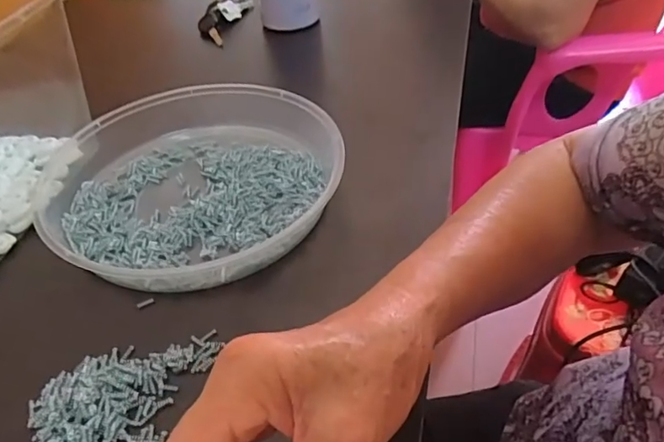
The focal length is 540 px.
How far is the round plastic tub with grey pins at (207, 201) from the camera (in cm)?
43.7
